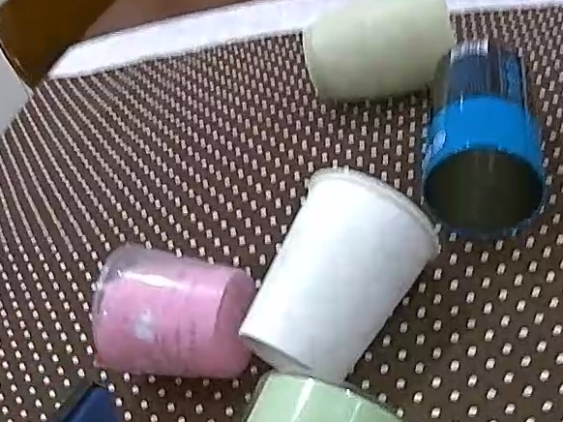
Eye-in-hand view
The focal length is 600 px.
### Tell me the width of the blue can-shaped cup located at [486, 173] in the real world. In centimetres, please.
Around 5.9 centimetres.

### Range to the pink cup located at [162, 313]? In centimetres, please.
Around 27.2 centimetres.

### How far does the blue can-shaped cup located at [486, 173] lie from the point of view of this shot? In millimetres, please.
Around 302 millimetres.

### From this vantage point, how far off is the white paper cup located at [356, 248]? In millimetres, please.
Around 270 millimetres.

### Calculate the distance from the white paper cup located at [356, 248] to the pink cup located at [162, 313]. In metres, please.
Around 0.097 metres.

